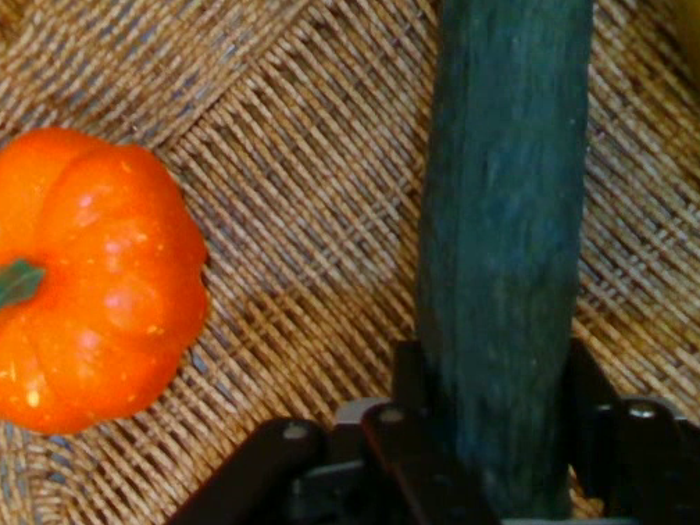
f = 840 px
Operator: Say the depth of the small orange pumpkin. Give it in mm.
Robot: 213
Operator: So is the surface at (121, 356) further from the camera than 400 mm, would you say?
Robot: No.
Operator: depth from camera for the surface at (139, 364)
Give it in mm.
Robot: 217
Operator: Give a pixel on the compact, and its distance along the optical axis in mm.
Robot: No compact visible.
